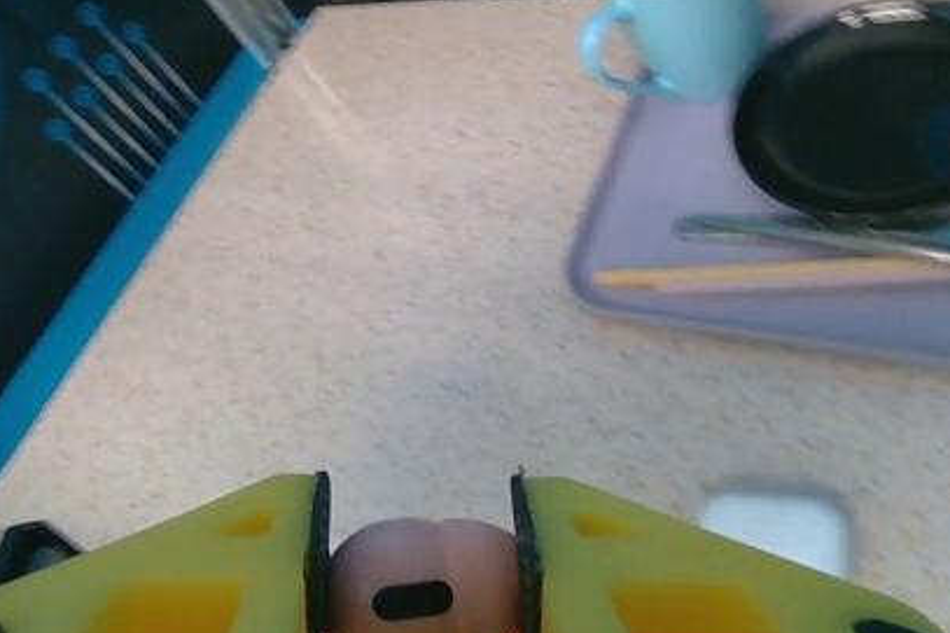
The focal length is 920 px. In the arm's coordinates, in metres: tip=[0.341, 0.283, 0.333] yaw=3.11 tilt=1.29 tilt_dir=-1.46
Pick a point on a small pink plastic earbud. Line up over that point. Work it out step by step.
Small pink plastic earbud: at (418, 587)
Where the gripper would land: (423, 526)
Offset right in the picture ~ 0.002 m
Offset up in the picture ~ -0.009 m
Picture right, in the arm's axes = (cos(yaw), sin(yaw)) = (cos(3.11), sin(3.11)) = (-1.000, 0.032)
Picture up, in the arm's axes = (-sin(yaw), cos(yaw)) = (-0.032, -1.000)
Move = offset right * picture right + offset up * picture up = 0.002 * (-1.000, 0.032) + (-0.009) * (-0.032, -1.000) = (-0.002, 0.009) m
New position = tip + move = (0.341, 0.283) + (-0.002, 0.009) = (0.339, 0.292) m
Length of the move = sqrt((-0.002)**2 + 0.009**2) = 0.009 m
Lined up to begin with (within 0.02 m)? 0.009 < 0.02, so yes
